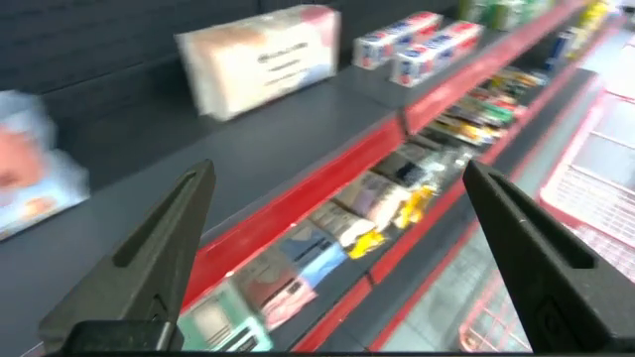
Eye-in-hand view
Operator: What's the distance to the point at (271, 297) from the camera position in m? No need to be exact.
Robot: 0.67 m
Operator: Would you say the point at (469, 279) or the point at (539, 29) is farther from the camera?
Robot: The point at (469, 279)
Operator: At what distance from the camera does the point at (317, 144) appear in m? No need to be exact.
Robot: 0.40 m
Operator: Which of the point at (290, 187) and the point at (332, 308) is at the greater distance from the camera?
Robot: The point at (332, 308)
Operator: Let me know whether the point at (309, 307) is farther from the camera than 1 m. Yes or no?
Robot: No
